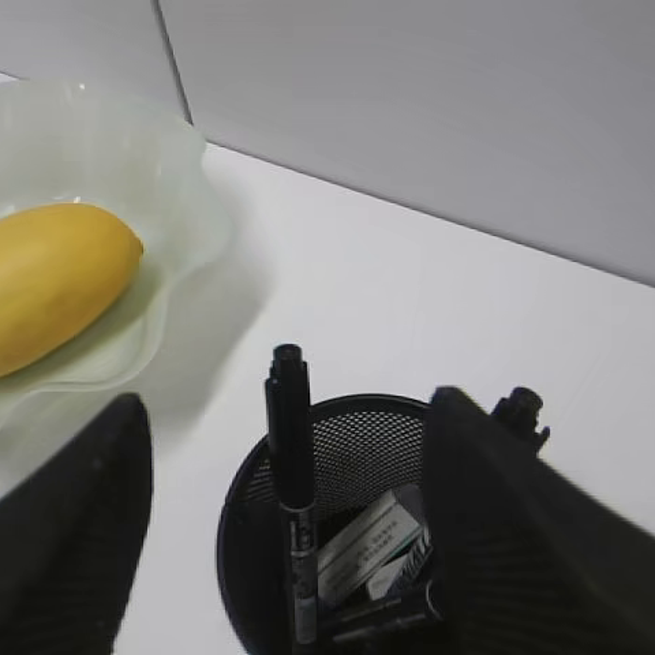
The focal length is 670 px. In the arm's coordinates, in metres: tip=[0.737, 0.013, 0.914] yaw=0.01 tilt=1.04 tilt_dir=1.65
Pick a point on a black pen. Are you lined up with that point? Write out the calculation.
Black pen: at (292, 478)
Spot straight below the gripper: (305, 504)
Offset right in the image: about -0.003 m
Offset up in the image: about 0.004 m
Image right, in the arm's axes = (cos(yaw), sin(yaw)) = (cos(0.01), sin(0.01)) = (1.000, 0.010)
Image up, in the arm's axes = (-sin(yaw), cos(yaw)) = (-0.010, 1.000)
Move = offset right * image right + offset up * image up = -0.003 * (1.000, 0.010) + 0.004 * (-0.010, 1.000) = (-0.003, 0.004) m
New position = tip + move = (0.737, 0.013) + (-0.003, 0.004) = (0.734, 0.017) m
Distance to move = sqrt((-0.003)^2 + 0.004^2) = 0.005 m
Lined up (within 0.02 m)? 0.005 < 0.02, so yes
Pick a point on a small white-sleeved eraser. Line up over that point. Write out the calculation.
Small white-sleeved eraser: at (373, 547)
Spot straight below the gripper: (305, 504)
Offset right in the image: about 0.015 m
Offset up in the image: about 0.009 m (measured parallel to the ground, though from here the point appears below the landing spot)
Image right, in the arm's axes = (cos(yaw), sin(yaw)) = (cos(0.01), sin(0.01)) = (1.000, 0.010)
Image up, in the arm's axes = (-sin(yaw), cos(yaw)) = (-0.010, 1.000)
Move = offset right * image right + offset up * image up = 0.015 * (1.000, 0.010) + 0.009 * (-0.010, 1.000) = (0.015, 0.009) m
New position = tip + move = (0.737, 0.013) + (0.015, 0.009) = (0.752, 0.022) m
Distance to move = sqrt(0.015^2 + 0.009^2) = 0.017 m
Lined up before the move (within 0.02 m)? 0.017 < 0.02, so yes
